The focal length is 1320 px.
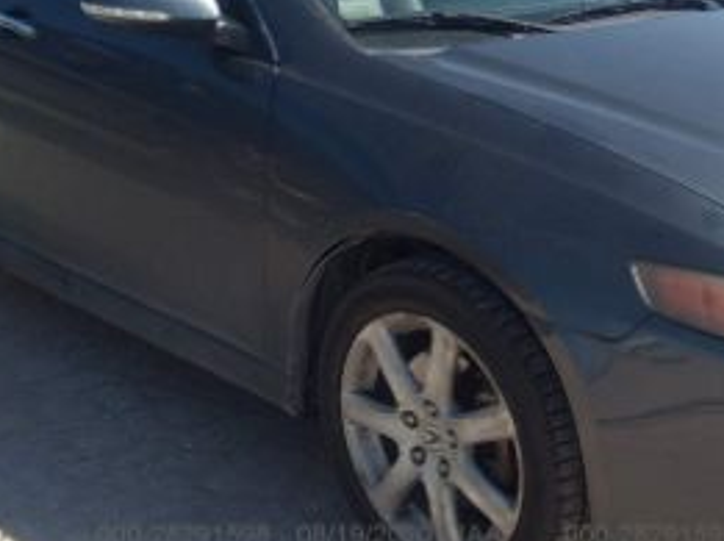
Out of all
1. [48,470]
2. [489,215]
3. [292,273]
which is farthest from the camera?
[48,470]

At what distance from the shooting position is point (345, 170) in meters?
2.88

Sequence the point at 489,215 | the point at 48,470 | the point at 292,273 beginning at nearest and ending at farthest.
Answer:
the point at 489,215 < the point at 292,273 < the point at 48,470

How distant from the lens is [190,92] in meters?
3.26

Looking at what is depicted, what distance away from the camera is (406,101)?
9.35ft

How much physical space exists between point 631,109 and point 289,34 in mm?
834

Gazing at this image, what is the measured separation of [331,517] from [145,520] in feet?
1.48

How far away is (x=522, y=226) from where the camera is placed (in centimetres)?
255

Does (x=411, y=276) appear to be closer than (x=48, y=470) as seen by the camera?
Yes

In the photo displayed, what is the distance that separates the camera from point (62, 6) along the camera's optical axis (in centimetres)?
370

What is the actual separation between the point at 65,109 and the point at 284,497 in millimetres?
1190

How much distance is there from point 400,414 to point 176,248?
0.81 m

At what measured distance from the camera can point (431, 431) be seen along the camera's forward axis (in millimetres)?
2852

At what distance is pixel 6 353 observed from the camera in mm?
4318

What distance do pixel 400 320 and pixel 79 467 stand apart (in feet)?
3.96

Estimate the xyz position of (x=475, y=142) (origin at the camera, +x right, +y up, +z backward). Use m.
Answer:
(0.23, 0.26, -2.69)

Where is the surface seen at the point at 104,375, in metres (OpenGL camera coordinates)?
(-0.76, -0.31, -4.15)

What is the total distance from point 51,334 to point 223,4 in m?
1.61

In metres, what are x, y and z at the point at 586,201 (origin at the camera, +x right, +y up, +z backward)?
(0.43, 0.13, -2.49)

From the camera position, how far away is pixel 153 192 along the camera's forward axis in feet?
11.2

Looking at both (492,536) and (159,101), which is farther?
(159,101)

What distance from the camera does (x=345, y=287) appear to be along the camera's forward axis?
3.03m

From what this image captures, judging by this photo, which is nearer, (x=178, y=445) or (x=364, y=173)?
(x=364, y=173)
